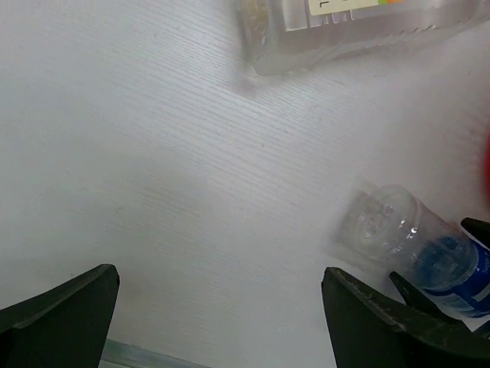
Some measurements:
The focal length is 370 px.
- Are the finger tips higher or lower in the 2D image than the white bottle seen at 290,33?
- The finger tips are lower in the 2D image.
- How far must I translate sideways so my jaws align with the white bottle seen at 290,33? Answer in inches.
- Roughly 1.6 in right.
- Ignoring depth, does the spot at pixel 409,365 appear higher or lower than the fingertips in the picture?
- In the picture, the spot at pixel 409,365 appears lower than the fingertips.
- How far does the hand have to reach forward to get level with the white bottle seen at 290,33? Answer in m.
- 0.171 m in the pointing direction.
